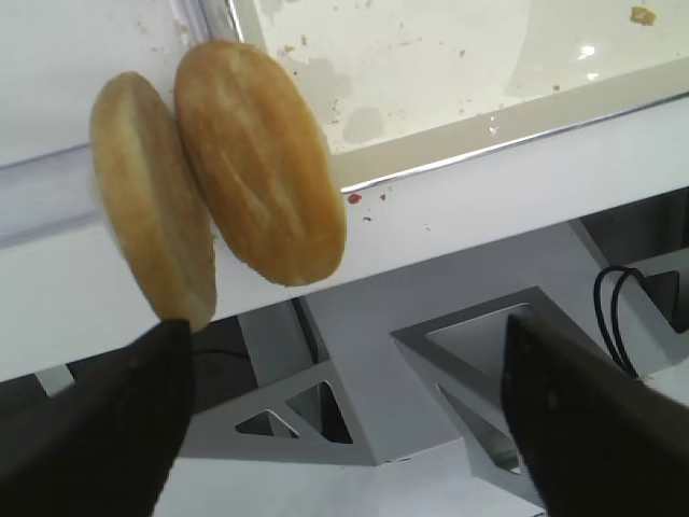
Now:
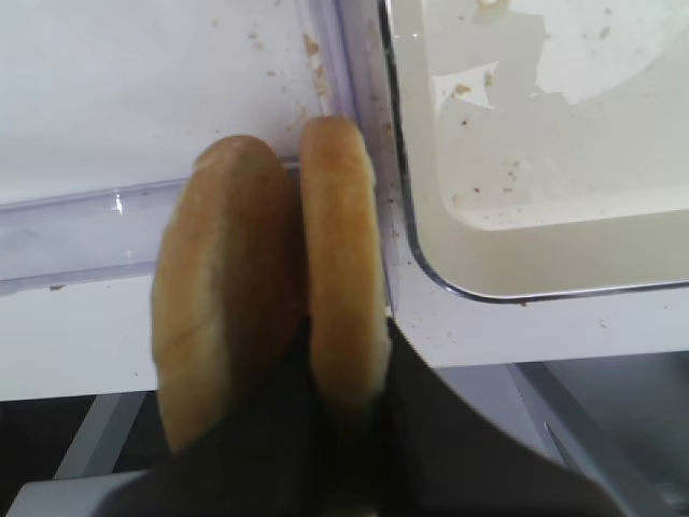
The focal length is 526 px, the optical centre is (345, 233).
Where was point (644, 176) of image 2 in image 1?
[419, 101]
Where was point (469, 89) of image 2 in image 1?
[293, 49]
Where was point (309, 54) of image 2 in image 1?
[180, 33]
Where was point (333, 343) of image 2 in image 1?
moved
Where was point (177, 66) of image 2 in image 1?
[83, 49]
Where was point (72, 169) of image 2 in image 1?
[1, 143]
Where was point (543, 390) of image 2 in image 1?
[430, 356]
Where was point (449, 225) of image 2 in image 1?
hidden
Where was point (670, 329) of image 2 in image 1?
[474, 222]
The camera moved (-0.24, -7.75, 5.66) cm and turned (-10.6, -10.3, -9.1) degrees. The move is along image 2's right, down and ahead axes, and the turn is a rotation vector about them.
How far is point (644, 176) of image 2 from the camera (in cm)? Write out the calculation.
In image 1: (419, 101)
Lens distortion: small
Corrected for the turn = (419, 101) rotated by (10.6, 10.3, 9.1) degrees = (559, 5)
Shift in y = 5 − 176 = -171 px
Pixels from centre = 5 − 233 = -228 px
Depth = (focal length × move down − pixels from centre × move ahead) ÷ shift = (526 × (-7.75) − (-228) × 5.66) ÷ (-171) = (-4076.5 − (-1290.48)) ÷ (-171) = -2786.02 ÷ (-171) = 16.3 cm
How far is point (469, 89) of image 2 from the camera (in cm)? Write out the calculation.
In image 1: (293, 49)
Lens distortion: small
Corrected for the turn = (293, 49) rotated by (10.6, 10.3, 9.1) degrees = (428, -69)
Shift in y = -69 − 89 = -158 px
Pixels from centre = -69 − 233 = -302 px
Depth = (focal length × move down − pixels from centre × move ahead) ÷ shift = (526 × (-7.75) − (-302) × 5.66) ÷ (-158) = (-4076.5 − (-1709.32)) ÷ (-158) = -2367.18 ÷ (-158) = 15.0 cm
